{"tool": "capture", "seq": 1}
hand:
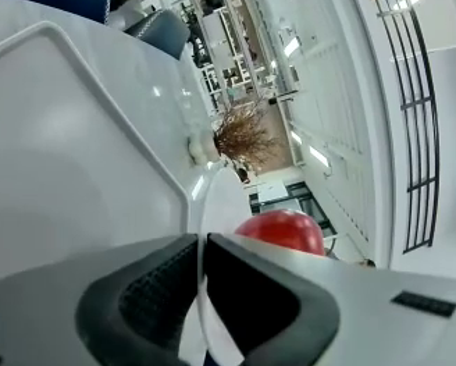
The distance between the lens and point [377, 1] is 6.1 ft.
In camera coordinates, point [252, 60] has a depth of 7.3 ft.
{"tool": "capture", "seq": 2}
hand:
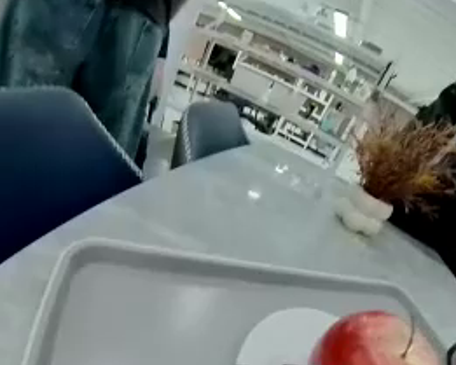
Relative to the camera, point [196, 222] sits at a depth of 1.0 ft.
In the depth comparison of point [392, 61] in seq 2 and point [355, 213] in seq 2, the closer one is point [355, 213] in seq 2.
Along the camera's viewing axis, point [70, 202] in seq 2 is 1.0 ft out.
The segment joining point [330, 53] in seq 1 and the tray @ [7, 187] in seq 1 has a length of 12.6 ft.
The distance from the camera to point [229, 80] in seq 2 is 8.3 ft.
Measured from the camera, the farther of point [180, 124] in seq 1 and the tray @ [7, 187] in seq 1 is point [180, 124] in seq 1.
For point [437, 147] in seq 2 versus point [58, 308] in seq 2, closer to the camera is point [58, 308] in seq 2.
